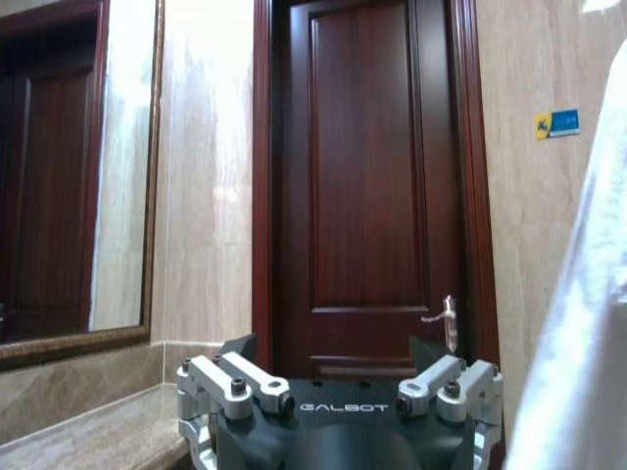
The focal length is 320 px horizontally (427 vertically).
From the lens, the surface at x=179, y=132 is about 137 cm away.
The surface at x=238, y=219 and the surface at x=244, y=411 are 116 cm apart.
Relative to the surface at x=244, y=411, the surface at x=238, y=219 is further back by 112 cm.
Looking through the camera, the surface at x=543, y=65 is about 106 cm away.
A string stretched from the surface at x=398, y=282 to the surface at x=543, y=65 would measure 73 cm.
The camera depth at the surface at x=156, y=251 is 127 cm.
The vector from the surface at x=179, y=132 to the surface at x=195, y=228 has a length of 34 cm.
